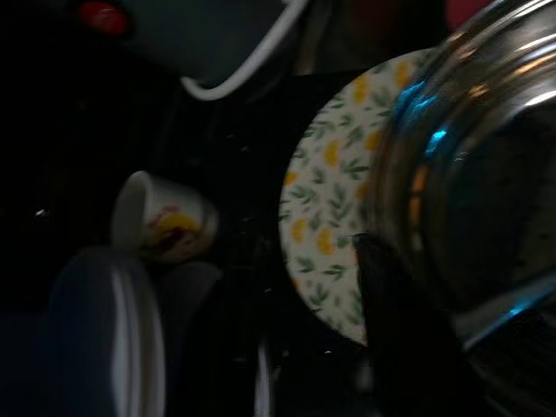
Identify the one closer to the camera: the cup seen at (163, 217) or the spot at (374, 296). It's the spot at (374, 296).
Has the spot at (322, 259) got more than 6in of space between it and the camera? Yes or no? yes
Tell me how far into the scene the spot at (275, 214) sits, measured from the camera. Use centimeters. Roughly 32.7cm from the viewpoint.
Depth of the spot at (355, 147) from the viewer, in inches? Around 10.7in.
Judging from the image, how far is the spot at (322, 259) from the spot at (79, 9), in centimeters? Around 25.6cm, point to point.
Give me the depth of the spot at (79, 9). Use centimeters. That's 27.0cm.
